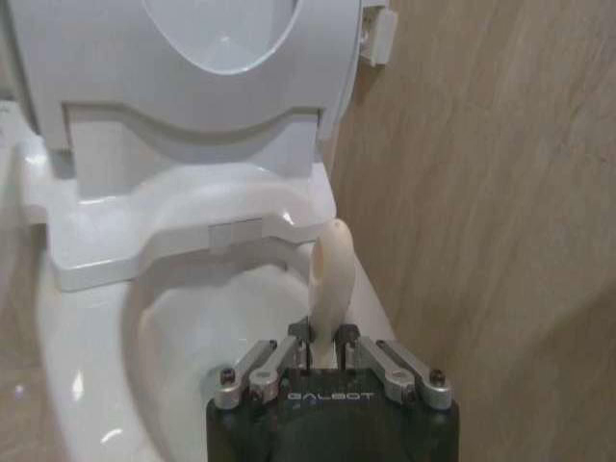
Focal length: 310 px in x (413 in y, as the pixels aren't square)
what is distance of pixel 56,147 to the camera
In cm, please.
Approximately 34.5cm.

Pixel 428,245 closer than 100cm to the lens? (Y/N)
Y

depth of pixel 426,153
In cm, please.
Around 73.1cm.

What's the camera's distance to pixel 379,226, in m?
Approximately 0.898m.

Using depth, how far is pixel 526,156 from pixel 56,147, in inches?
approx 27.5in

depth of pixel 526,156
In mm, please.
552mm or so.

